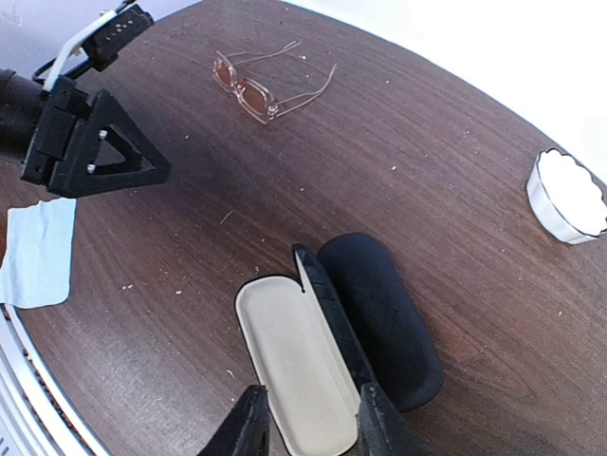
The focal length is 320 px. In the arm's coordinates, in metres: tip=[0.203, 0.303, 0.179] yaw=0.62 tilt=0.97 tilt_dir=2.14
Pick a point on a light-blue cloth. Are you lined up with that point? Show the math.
Light-blue cloth: at (36, 265)
Where the gripper would land if lowered vertically: (299, 403)
Gap right in the image ≈ -0.292 m
Gap up in the image ≈ 0.104 m
Image right, in the arm's axes = (cos(yaw), sin(yaw)) = (cos(0.62), sin(0.62)) = (0.814, 0.581)
Image up, in the arm's axes = (-sin(yaw), cos(yaw)) = (-0.581, 0.814)
Move = gap right × image right + gap up × image up = -0.292 × (0.814, 0.581) + 0.104 × (-0.581, 0.814) = (-0.298, -0.085) m
Goal = tip + move = (0.203, 0.303) + (-0.298, -0.085) = (-0.095, 0.218) m
Length of the move = √((-0.298)² + (-0.085)²) = 0.310 m
Lined up (within 0.02 m)? 0.310 ≥ 0.02, so no
